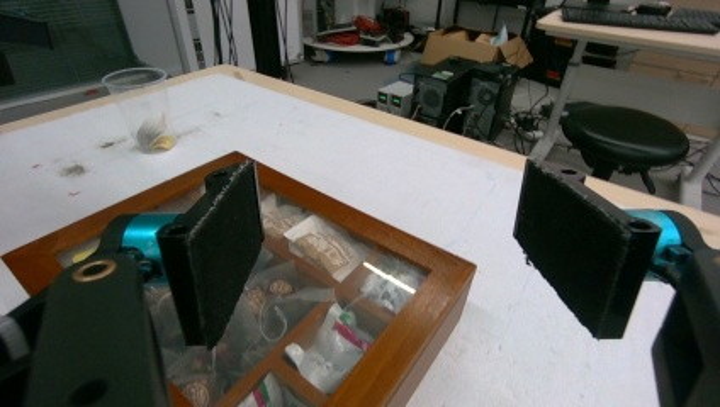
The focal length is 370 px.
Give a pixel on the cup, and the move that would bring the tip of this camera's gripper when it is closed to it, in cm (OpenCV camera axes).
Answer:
(146, 105), offset (-26.8, -12.5, 33.5)

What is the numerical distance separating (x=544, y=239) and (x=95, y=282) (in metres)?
0.10

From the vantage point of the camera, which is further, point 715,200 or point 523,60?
point 523,60

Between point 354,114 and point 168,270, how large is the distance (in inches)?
22.20

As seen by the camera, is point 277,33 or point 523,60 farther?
point 523,60

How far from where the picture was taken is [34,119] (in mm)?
551

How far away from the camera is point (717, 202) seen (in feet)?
4.95

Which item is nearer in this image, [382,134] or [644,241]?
[644,241]

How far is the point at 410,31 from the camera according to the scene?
10.288 feet

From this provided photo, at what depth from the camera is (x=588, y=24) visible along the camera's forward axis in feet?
3.96

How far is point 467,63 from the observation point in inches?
70.07

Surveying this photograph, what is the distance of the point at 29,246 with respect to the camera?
0.834 feet

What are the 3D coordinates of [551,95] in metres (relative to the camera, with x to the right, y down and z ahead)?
(1.257, -0.705, 2.412)

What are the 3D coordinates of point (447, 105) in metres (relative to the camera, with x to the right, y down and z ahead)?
(0.398, -0.440, 1.673)

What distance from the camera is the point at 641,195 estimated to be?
1.474 ft

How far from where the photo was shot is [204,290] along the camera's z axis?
0.245ft

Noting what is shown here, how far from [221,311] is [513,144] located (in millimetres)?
1960

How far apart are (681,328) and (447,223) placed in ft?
1.05
